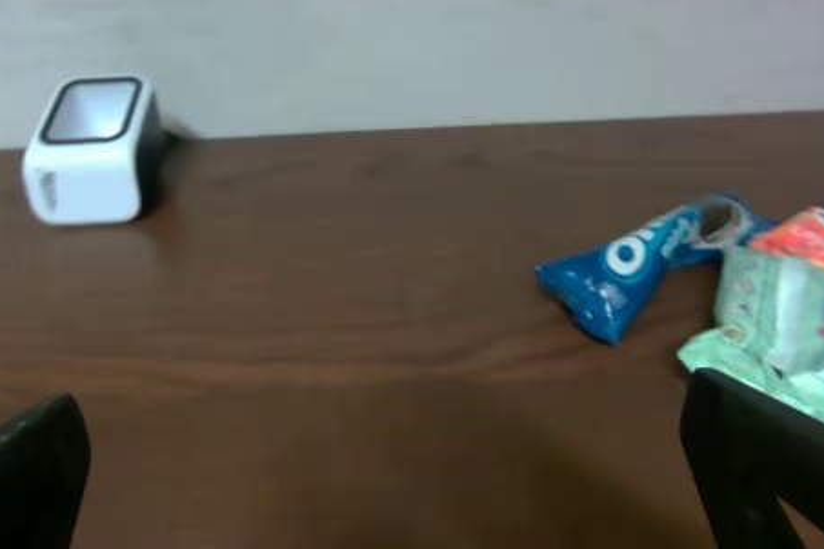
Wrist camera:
The lateral move that lines the hand up with the pale green pack near [792, 331] is 21.1 centimetres right.
Straight-line range from the fingertips to the blue Oreo pack near [639, 259]: 30.2 centimetres.
The fingertips would draw level with the pale green pack near [792, 331] after a forward move of 17.3 centimetres.
